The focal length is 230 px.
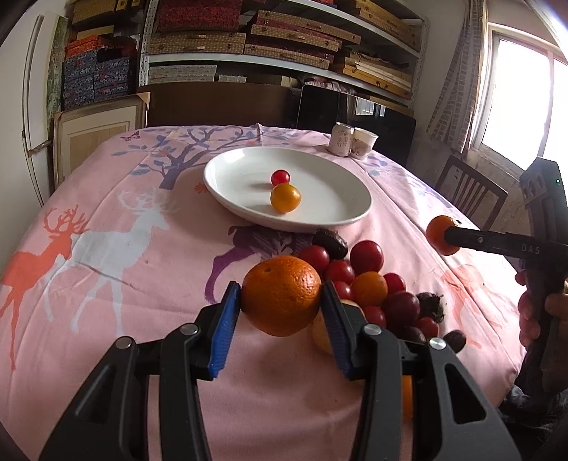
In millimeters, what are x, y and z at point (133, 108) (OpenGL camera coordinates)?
(-797, 653, -870)

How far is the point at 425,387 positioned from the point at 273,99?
1.372 metres

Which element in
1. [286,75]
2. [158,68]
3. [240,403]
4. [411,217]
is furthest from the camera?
[286,75]

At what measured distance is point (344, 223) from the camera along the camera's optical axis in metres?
0.251

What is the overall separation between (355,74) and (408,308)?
58.51 inches

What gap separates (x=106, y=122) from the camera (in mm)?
829

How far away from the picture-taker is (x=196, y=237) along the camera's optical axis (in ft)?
0.782

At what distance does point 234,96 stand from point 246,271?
1.198 metres

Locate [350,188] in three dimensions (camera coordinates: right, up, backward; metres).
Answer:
(0.114, 0.072, -0.373)

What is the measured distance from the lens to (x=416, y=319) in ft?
0.549

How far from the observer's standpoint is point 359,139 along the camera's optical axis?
1.904 ft

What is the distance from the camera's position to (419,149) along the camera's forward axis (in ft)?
4.805

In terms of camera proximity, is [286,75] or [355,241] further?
[286,75]

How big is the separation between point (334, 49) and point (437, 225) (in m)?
1.378

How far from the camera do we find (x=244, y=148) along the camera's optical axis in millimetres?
398

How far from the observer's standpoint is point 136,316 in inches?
5.78

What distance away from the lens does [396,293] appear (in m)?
0.181

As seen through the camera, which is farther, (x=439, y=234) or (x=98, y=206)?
(x=98, y=206)

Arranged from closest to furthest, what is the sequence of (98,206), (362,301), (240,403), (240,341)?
(240,403), (240,341), (362,301), (98,206)

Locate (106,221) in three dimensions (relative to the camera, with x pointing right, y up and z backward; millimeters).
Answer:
(-222, 12, -218)

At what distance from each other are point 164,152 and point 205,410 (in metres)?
0.483

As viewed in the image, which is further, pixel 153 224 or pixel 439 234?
pixel 153 224

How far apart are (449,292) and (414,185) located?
0.363m
